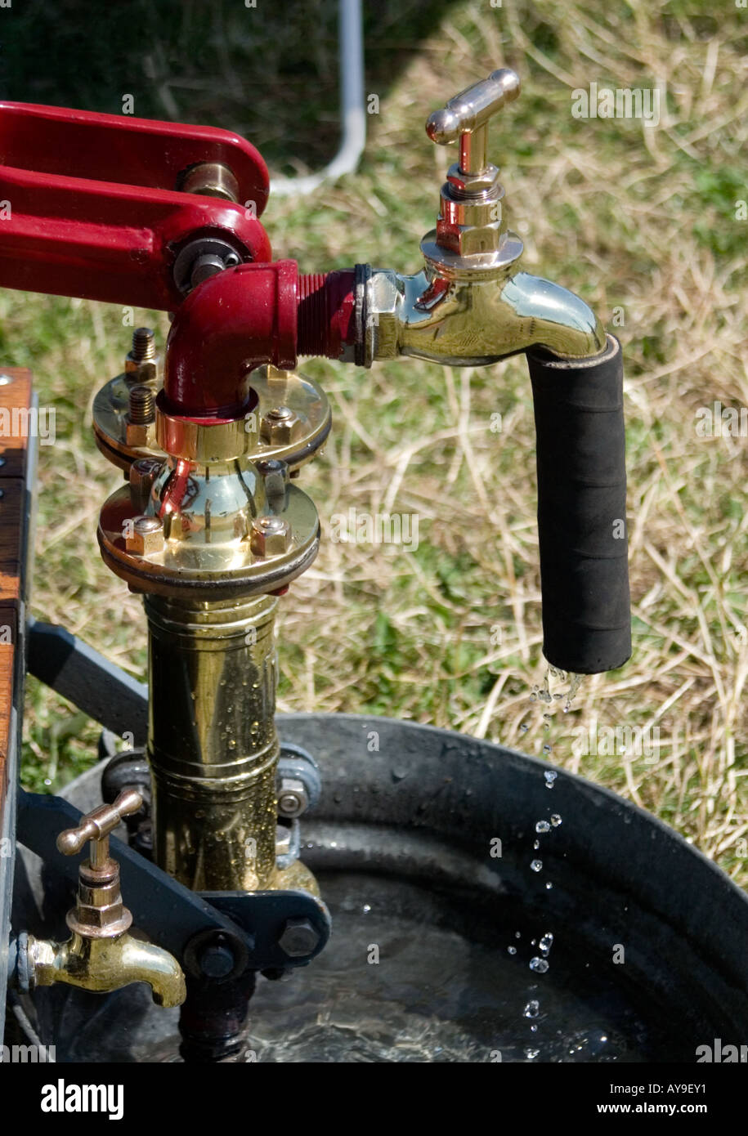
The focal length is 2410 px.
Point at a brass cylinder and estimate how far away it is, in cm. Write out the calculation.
Location: (212, 740)
Edge pixels: (208, 602), (220, 888)
Span in the image = sqrt((220 - 208)**2 + (888 - 602)**2) = 286 px
True span ~ 16.3 cm
Depth = focal length * true span / span in the image = 2410 * 16.3 / 286 = 137.4 cm
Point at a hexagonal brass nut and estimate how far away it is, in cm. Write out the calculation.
Location: (383, 315)
Edge pixels: (382, 358), (384, 270)
Span in the image = sqrt((384 - 382)**2 + (358 - 270)**2) = 88 px
True span ~ 4.5 cm
Depth = focal length * true span / span in the image = 2410 * 4.5 / 88 = 123.2 cm
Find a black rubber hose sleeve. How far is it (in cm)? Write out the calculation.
Location: (582, 510)
Edge pixels: (575, 360), (589, 673)
Span in the image = sqrt((589 - 575)**2 + (673 - 360)**2) = 313 px
True span ~ 16.7 cm
Depth = focal length * true span / span in the image = 2410 * 16.7 / 313 = 128.6 cm
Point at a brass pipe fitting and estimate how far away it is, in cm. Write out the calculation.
Location: (101, 923)
Edge pixels: (90, 812), (110, 990)
Span in the image = sqrt((110 - 90)**2 + (990 - 812)**2) = 179 px
True span ~ 9.6 cm
Depth = focal length * true span / span in the image = 2410 * 9.6 / 179 = 129.3 cm
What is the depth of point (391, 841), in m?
1.659
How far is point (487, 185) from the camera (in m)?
1.223
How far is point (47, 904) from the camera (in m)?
1.529
